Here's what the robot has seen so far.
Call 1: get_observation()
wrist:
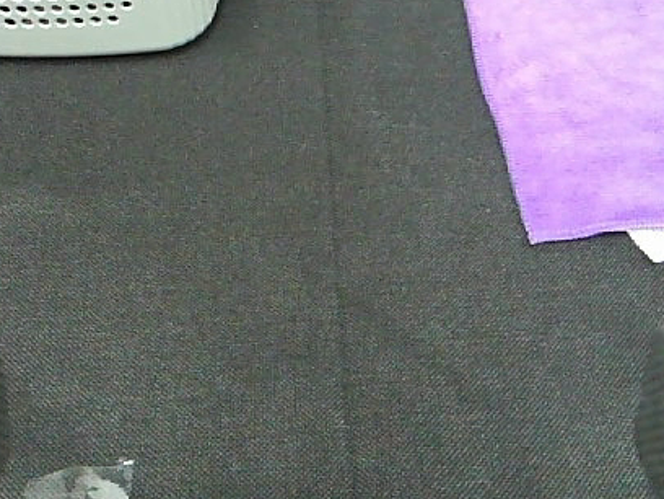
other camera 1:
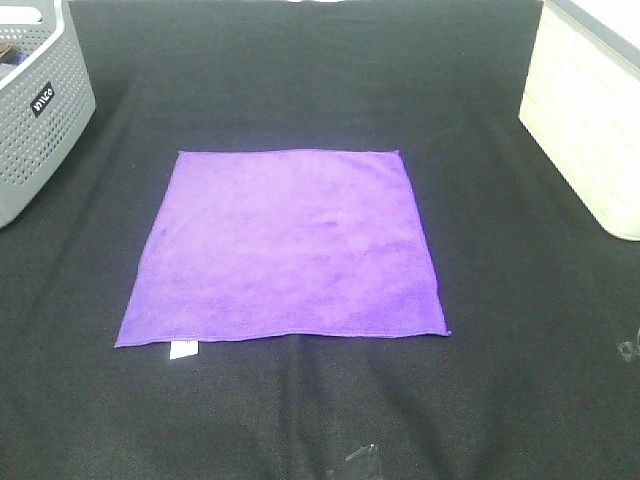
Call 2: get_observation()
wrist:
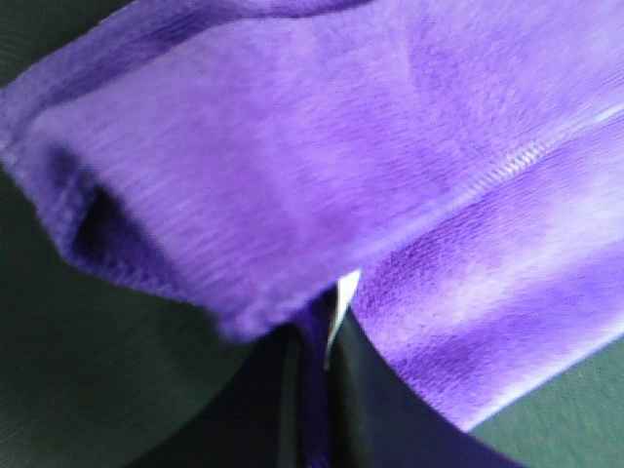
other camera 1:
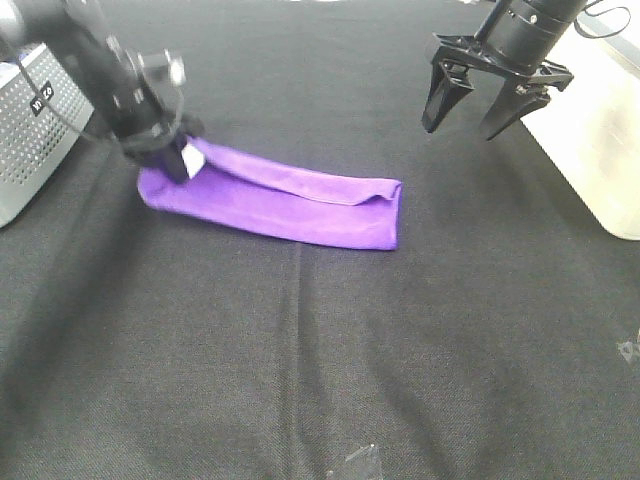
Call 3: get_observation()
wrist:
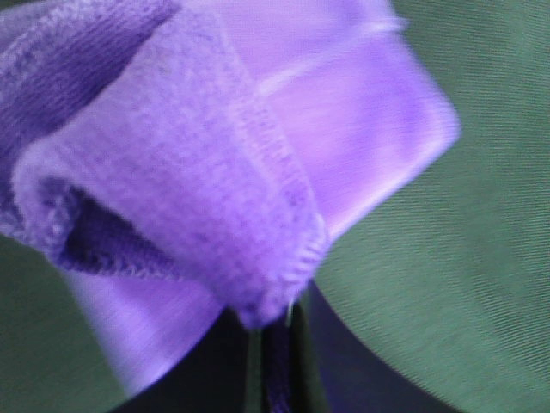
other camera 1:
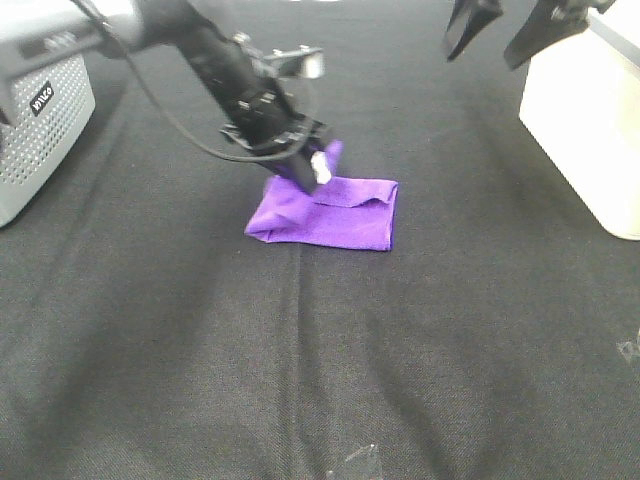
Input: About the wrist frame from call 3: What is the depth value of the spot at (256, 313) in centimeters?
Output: 9.1 centimeters
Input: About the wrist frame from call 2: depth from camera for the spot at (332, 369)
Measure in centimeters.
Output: 9.2 centimeters
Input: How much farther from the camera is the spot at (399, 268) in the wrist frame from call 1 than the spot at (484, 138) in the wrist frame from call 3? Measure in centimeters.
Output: 17.5 centimeters
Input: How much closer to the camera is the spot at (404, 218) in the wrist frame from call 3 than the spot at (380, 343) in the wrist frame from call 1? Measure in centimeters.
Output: 16.7 centimeters
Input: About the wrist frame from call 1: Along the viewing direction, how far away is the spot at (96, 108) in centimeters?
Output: 49.4 centimeters
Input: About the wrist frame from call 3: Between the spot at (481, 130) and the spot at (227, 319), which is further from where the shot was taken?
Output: the spot at (481, 130)
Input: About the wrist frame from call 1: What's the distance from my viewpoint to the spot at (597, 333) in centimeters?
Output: 40.7 centimeters
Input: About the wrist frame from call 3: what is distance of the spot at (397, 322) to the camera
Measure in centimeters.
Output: 23.8 centimeters
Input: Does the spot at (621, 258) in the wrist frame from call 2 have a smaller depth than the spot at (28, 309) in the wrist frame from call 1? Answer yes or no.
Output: yes
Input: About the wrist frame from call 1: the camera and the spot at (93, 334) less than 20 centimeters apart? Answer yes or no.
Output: no
